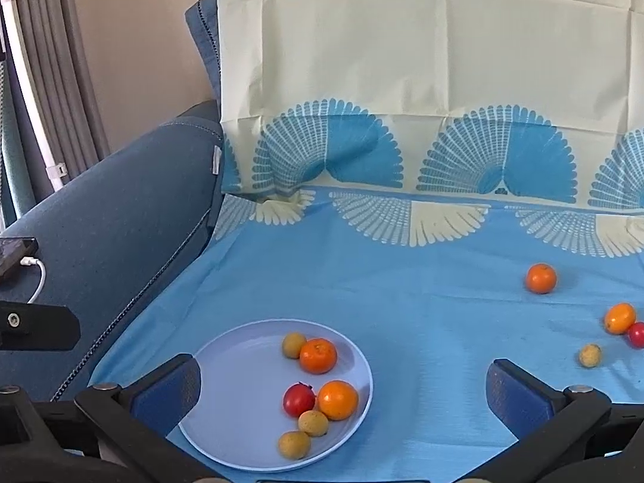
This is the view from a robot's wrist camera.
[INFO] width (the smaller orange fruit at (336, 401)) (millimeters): 37
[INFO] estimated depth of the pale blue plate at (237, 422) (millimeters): 396
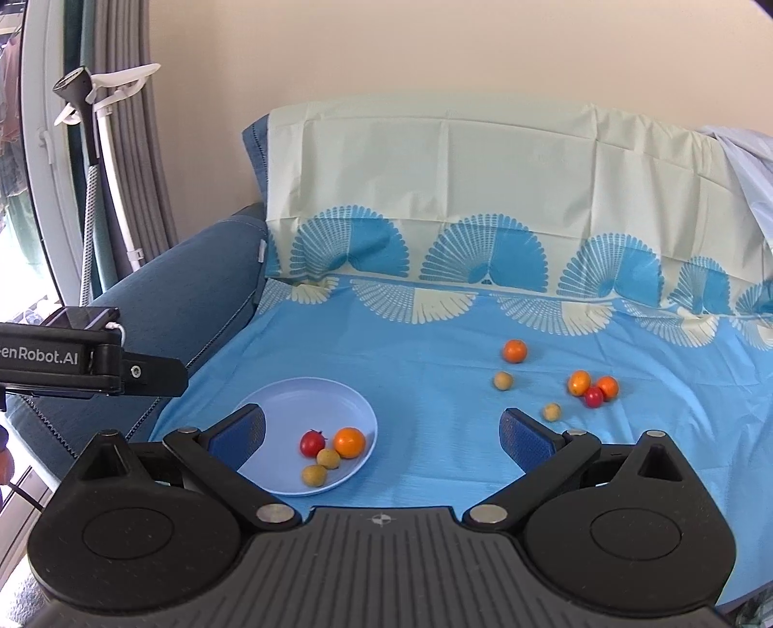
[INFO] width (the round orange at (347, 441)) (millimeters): 35
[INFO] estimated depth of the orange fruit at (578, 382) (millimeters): 467
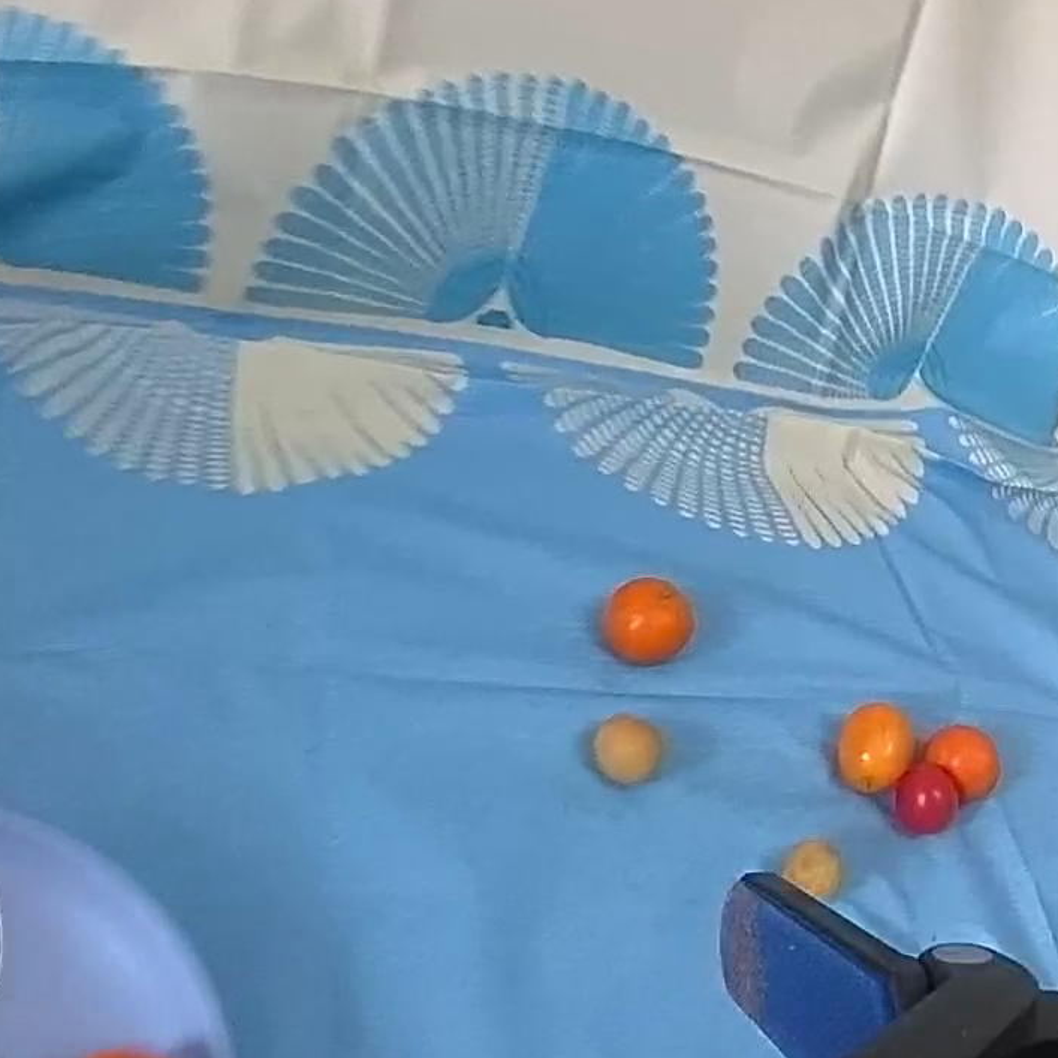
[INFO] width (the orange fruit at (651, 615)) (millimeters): 39
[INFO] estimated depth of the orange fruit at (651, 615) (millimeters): 464
